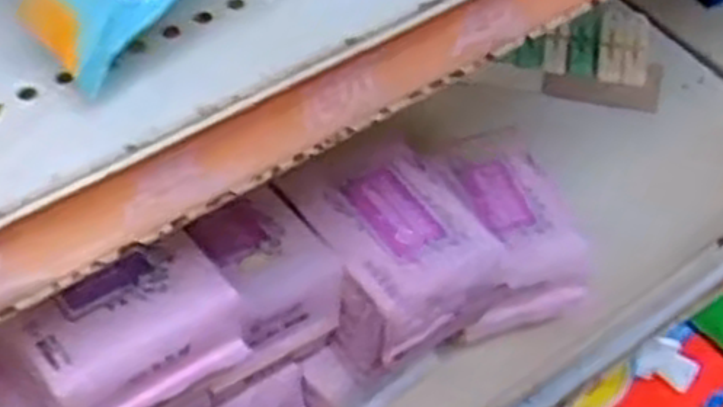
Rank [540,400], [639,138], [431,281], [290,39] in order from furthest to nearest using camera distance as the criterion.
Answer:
[639,138] > [540,400] > [431,281] > [290,39]

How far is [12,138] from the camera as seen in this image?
1.101 feet

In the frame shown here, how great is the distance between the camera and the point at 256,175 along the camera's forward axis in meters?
0.359

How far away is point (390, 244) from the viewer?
532 mm

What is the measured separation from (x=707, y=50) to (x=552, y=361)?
0.309m

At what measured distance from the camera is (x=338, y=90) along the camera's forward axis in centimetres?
37.0

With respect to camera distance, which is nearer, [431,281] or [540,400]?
[431,281]

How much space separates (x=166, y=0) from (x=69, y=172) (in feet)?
0.187

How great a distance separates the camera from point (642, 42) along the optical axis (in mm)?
804

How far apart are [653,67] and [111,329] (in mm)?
510

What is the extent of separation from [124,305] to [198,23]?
11.4 centimetres

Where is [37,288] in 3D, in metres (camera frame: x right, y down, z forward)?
(-0.094, 0.025, 0.329)

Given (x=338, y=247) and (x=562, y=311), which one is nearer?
(x=338, y=247)

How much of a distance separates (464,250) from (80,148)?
0.812ft

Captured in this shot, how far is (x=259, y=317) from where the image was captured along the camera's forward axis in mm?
507

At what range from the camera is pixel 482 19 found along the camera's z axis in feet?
1.306

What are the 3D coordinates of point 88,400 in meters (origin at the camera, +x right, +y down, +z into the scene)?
(-0.097, 0.070, 0.404)

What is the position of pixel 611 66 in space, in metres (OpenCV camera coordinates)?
(0.179, -0.098, 0.790)

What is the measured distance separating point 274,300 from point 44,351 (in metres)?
0.128

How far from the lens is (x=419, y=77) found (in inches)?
15.18

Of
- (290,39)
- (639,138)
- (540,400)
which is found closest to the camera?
(290,39)

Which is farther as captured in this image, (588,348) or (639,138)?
(639,138)

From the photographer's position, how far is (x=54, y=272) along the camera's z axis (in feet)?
1.084
